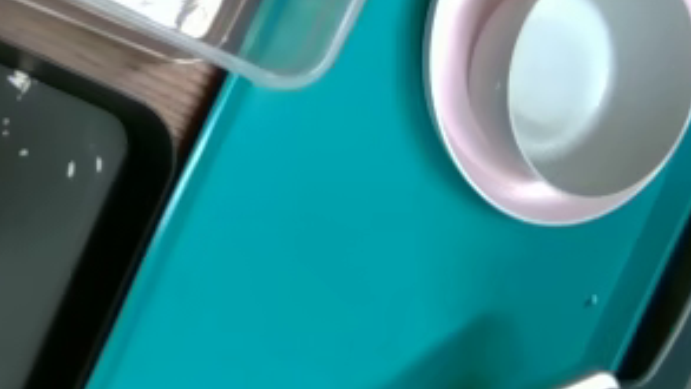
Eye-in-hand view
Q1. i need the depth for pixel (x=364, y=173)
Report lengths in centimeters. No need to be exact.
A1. 40 cm

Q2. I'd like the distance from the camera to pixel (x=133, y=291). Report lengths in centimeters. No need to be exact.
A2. 33 cm

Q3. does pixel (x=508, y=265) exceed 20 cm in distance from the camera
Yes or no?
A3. yes

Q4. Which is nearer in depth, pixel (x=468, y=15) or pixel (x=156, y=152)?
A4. pixel (x=156, y=152)

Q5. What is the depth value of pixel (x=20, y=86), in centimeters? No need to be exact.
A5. 30 cm

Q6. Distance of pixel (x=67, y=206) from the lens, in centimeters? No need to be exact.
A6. 32 cm

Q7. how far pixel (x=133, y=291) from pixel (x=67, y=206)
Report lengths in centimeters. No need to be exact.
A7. 5 cm

